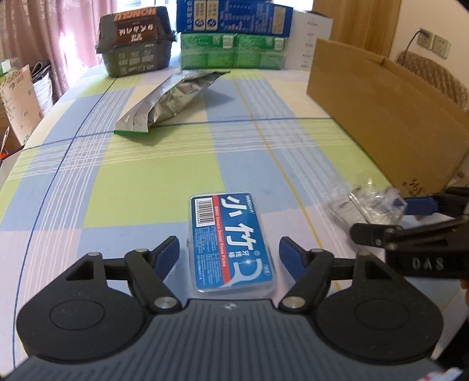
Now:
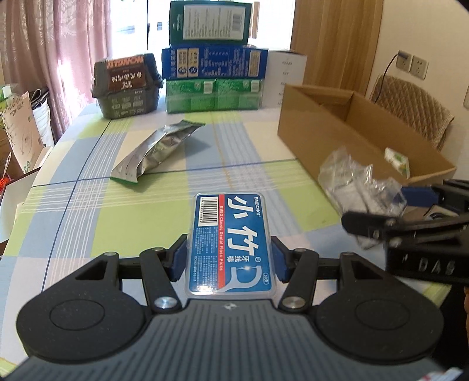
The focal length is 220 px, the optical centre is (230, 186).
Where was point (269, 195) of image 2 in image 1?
[311, 152]
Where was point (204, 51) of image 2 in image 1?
[224, 3]
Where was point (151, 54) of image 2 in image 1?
[164, 8]
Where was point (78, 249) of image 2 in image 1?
[68, 216]
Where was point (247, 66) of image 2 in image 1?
[270, 22]
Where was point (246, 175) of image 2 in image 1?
[279, 130]
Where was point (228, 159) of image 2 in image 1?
[256, 113]
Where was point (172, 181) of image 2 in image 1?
[191, 133]
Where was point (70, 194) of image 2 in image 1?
[64, 153]
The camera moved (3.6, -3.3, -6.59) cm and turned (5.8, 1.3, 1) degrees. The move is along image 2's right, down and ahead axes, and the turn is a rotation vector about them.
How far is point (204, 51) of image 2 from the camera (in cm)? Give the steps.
Match in image 1: (224, 3)
Lens distortion: too large to triangulate
Estimated depth ≈ 46.9 cm
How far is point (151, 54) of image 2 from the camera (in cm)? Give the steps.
Match in image 1: (164, 8)
Lens distortion: too large to triangulate
Estimated depth ≈ 47.5 cm
